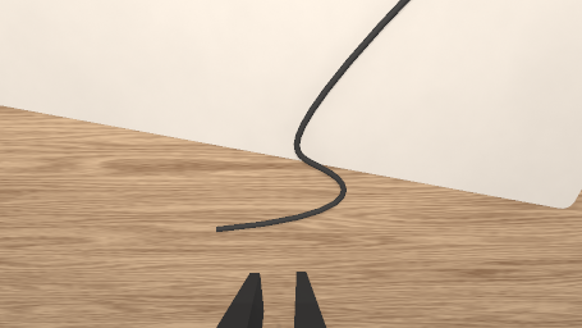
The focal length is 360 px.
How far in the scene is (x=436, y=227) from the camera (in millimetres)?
318

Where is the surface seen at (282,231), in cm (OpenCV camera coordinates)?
(-0.8, 6.1, 32.8)

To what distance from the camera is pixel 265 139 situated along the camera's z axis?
0.292 metres

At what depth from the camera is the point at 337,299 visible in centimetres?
35.7

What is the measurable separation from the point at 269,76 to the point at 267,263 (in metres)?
0.176

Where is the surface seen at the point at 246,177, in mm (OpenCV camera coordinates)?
(-38, 11, 308)

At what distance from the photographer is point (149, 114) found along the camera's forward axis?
289 mm

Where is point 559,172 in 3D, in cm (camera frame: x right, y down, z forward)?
(22.2, 0.7, 29.0)

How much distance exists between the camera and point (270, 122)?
0.938 ft

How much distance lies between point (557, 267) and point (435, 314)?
0.121m

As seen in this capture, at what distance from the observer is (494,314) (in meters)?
0.355

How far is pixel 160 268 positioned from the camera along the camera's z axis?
352 mm

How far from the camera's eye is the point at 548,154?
0.932ft

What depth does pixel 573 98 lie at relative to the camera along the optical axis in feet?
0.871
